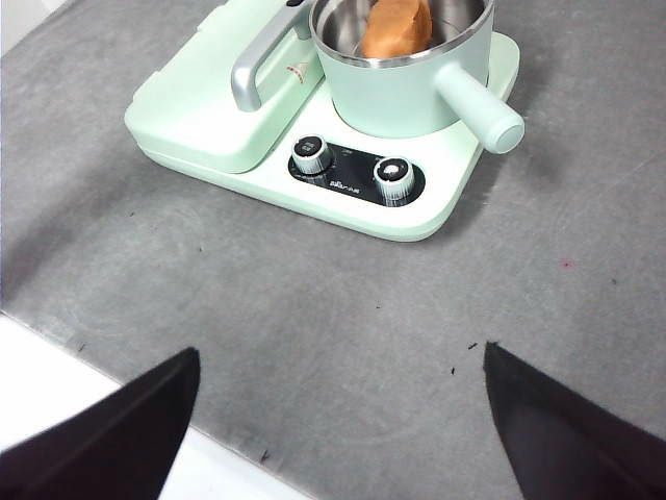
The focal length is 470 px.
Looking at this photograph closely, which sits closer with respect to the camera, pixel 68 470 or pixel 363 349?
pixel 68 470

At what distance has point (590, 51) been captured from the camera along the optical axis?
1.699 feet

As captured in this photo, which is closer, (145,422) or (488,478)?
(145,422)

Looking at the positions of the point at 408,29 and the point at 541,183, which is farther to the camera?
the point at 541,183

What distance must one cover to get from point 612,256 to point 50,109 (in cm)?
73.7

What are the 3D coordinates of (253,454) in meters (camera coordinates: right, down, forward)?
(-0.069, 0.161, 0.367)

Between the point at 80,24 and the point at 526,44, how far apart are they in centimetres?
72.0

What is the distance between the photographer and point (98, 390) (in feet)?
1.398

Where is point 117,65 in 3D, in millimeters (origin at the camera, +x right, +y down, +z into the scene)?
(-337, -275, 708)

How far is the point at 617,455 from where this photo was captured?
0.239 ft

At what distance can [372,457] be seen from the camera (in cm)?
34.8

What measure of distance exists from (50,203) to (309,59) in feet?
1.190

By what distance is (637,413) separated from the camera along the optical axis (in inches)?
12.90

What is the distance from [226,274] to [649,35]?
522mm

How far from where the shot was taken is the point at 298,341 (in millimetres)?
410

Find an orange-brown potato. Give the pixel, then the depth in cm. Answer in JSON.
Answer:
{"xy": [395, 29], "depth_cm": 39.4}

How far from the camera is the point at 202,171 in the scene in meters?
0.481

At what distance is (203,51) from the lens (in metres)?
0.519
